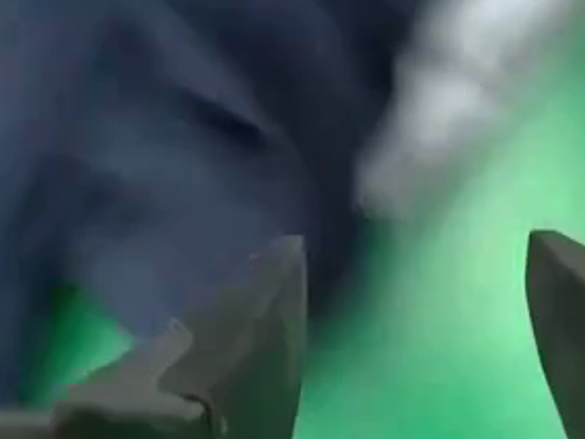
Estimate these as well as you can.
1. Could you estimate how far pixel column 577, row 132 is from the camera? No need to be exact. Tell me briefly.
From where the picture was taken, pixel column 577, row 132 is about 244 mm away.
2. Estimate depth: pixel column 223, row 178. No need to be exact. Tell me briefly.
From where the picture was taken, pixel column 223, row 178 is about 235 mm away.
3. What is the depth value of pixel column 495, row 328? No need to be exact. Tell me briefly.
In this image, the depth of pixel column 495, row 328 is roughly 233 mm.
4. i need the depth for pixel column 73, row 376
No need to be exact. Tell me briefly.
Seen from the camera, pixel column 73, row 376 lies at a depth of 260 mm.
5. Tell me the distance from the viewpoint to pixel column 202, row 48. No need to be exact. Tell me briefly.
The range from the camera to pixel column 202, row 48 is 245 mm.
